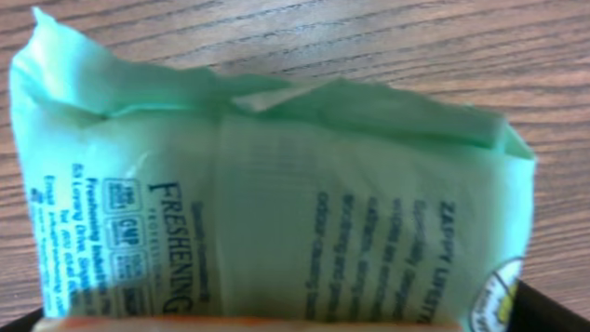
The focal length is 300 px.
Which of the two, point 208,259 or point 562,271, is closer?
point 208,259

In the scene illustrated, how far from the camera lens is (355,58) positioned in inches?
5.42

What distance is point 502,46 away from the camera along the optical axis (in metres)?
0.140

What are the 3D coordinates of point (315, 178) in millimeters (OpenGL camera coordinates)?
(5, -3, -68)

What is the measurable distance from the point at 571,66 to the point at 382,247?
0.504 feet

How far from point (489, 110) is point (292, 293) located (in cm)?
13.7

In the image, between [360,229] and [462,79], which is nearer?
[360,229]

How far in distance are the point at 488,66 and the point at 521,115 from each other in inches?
1.24

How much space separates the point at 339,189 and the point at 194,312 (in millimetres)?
40

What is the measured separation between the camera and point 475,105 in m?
0.145

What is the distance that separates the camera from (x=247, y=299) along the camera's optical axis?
0.205 feet

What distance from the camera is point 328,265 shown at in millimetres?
64

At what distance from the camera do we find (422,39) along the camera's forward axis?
137mm

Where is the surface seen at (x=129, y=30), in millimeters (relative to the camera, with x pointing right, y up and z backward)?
(-71, 59, -130)

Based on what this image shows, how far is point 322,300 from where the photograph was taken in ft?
0.203

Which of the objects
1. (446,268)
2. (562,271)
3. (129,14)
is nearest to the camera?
(446,268)

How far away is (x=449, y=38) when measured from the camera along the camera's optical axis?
137mm

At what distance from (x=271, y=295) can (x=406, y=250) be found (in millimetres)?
30

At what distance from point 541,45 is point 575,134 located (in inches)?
1.98

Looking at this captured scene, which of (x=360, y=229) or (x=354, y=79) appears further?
(x=354, y=79)

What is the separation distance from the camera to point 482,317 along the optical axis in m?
0.063

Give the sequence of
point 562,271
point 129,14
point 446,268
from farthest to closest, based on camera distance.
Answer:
point 562,271, point 129,14, point 446,268

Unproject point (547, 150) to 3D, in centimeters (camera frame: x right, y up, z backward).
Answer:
(13.0, 0.8, -15.3)
